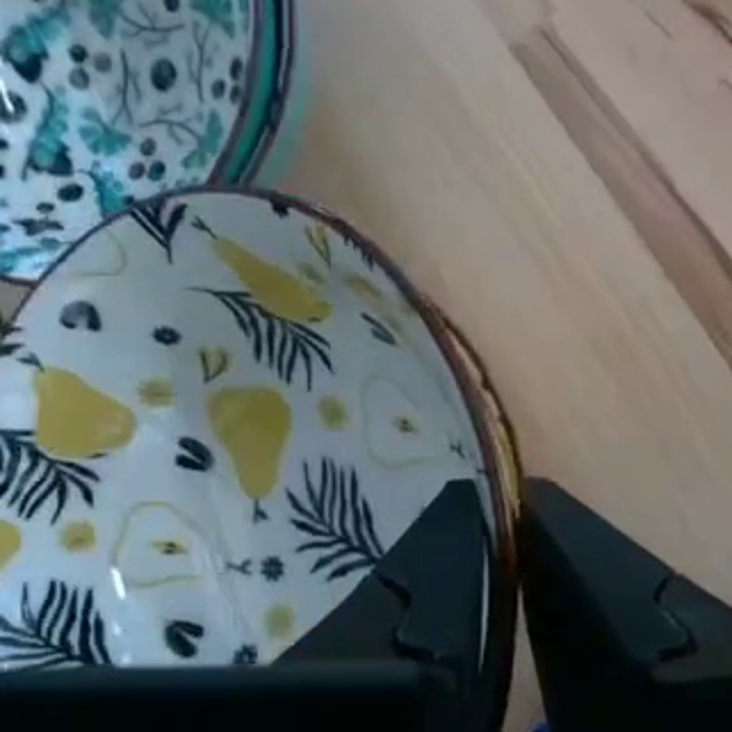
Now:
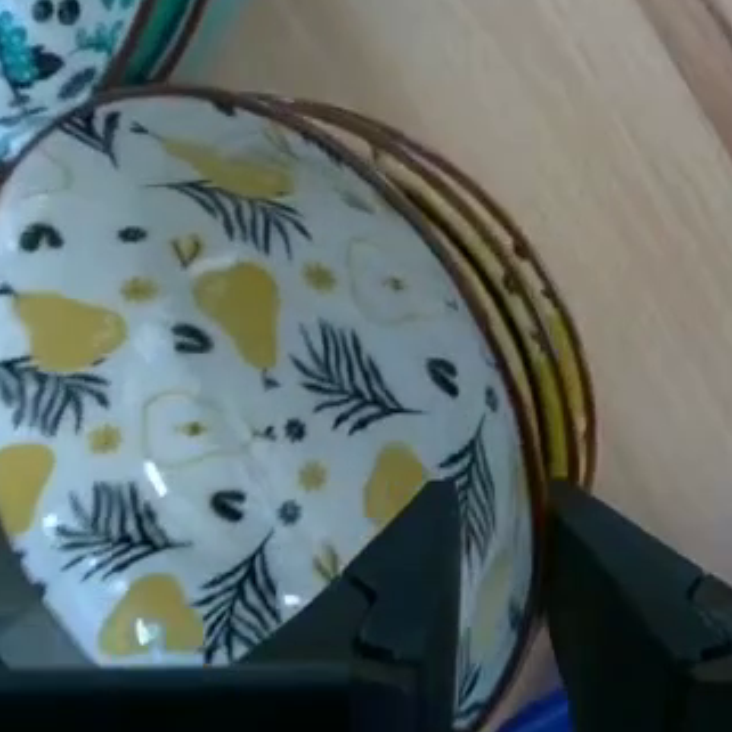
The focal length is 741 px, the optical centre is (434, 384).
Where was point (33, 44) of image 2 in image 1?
[127, 194]
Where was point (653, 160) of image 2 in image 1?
[609, 280]
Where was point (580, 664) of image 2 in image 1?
on the gripper
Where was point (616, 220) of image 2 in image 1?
[582, 327]
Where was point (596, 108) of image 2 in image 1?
[562, 241]
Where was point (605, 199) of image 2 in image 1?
[572, 310]
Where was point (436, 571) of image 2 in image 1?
on the gripper
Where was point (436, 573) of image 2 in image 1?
on the gripper
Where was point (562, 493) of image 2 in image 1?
on the gripper
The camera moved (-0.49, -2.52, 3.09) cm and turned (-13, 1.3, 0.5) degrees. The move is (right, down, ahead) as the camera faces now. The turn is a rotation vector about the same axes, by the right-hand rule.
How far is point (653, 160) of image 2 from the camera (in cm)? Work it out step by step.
Same point in image 1: (609, 280)
Lens distortion: small
With the camera's turn undone = (609, 280) rotated by (13, -1.3, -0.5) degrees = (600, 99)
Shift in y = 99 - 160 = -61 px
Pixels from centre = 99 - 384 = -285 px
Depth = (focal length * move down - pixels from centre * move ahead) / shift = (741 * (-2.52) - (-285) * 3.09) / (-61) = (-1867.32 - (-880.65)) / (-61) = -986.67 / (-61) = 16.2 cm
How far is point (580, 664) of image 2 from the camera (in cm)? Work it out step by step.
Same point in image 1: it moves with the camera, so can't triangulate
Depth by eye ≈ 8.2 cm
